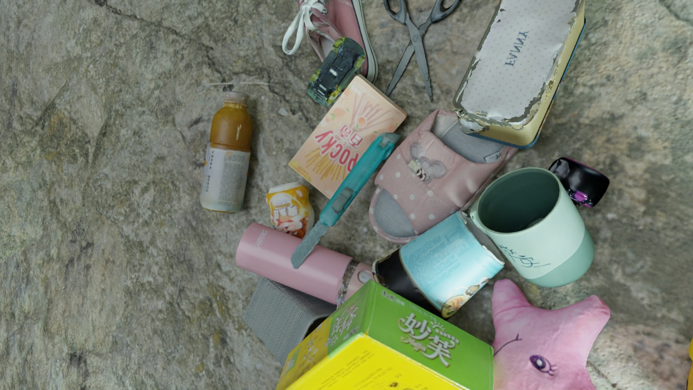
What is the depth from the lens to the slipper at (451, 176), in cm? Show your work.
Opposite edges: (479, 137), (387, 241)
Physical size parallel to the image plane ≈ 16.4 cm
Apparent size = √((479 - 387)² + (241 - 137)²) = 139 px
Focal length ≈ 500 px
Depth = focal length · physical size / apparent size = 500 · 16.4 / 139 = 59.0 cm
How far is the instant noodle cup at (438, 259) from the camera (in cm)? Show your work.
Opposite edges: (385, 287), (465, 213)
Physical size parallel to the image plane ≈ 12.4 cm
Apparent size = √((465 - 385)² + (287 - 213)²) = 109 px
Depth = focal length · physical size / apparent size = 500 · 12.4 / 109 = 56.9 cm
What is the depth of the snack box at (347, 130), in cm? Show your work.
Opposite edges: (382, 93), (308, 182)
Physical size parallel to the image plane ≈ 15.6 cm
Apparent size = √((382 - 308)² + (182 - 93)²) = 116 px
Depth = focal length · physical size / apparent size = 500 · 15.6 / 116 = 67.2 cm
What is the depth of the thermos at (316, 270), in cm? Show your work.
Opposite edges: (239, 240), (361, 287)
Physical size parallel to the image plane ≈ 16.9 cm
Apparent size = √((361 - 239)² + (287 - 240)²) = 131 px
Depth = focal length · physical size / apparent size = 500 · 16.9 / 131 = 64.5 cm
